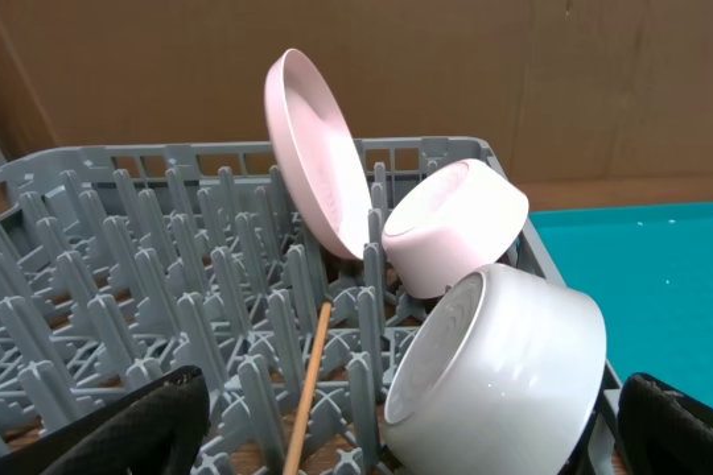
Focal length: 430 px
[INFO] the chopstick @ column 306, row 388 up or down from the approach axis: Down.
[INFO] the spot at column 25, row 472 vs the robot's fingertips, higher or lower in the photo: Lower.
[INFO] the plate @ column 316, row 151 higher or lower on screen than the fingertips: Higher.
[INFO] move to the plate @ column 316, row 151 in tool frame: Left by 94 mm, down by 30 mm and forward by 325 mm.
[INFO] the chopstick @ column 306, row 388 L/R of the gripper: Left.
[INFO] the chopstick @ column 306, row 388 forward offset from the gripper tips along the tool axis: 127 mm.
